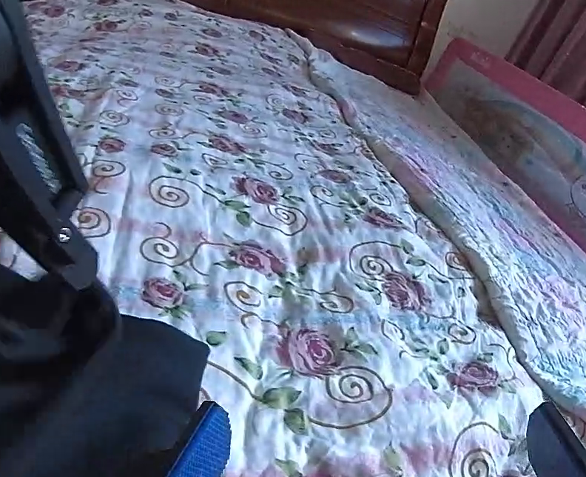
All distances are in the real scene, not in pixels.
Distance from pixel (548, 141) to pixel (157, 7)? Answer: ~1338 mm
I'd like the distance from the camera to pixel (138, 58). Answer: ~967 mm
Say which is more distant from the camera: pixel (291, 434) or pixel (157, 7). Answer: Pixel (157, 7)
